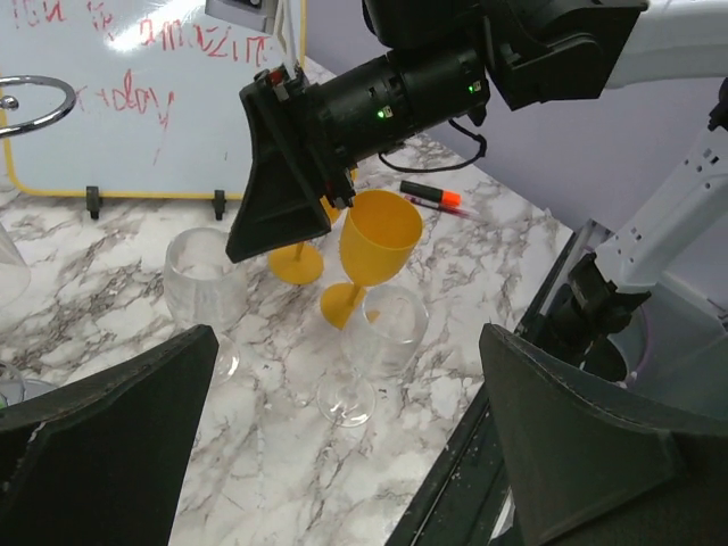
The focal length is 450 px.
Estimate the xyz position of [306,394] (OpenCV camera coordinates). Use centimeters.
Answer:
(-6.8, 12.8, 49.4)

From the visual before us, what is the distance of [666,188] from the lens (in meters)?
0.455

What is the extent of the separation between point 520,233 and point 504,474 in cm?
42.5

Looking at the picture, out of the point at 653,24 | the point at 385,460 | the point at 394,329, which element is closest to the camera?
the point at 653,24

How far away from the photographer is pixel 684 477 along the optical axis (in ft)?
0.180

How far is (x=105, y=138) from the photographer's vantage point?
541mm

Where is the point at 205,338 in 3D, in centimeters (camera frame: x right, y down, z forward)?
(-5.1, 1.9, 14.1)

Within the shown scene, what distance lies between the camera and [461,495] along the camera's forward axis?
0.471m

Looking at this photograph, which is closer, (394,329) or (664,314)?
(394,329)

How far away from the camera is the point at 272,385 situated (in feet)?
1.609

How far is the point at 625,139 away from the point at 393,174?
1.291 ft

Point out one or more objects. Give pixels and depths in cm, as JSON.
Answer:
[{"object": "marker", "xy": [430, 197], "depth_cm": 75.7}]

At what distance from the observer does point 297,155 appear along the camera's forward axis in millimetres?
277

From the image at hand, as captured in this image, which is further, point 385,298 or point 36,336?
point 36,336

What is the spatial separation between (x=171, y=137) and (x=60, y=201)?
162 millimetres

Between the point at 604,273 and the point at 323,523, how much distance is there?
42.1 cm

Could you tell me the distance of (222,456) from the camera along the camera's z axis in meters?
0.433

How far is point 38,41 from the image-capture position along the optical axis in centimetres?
49.5
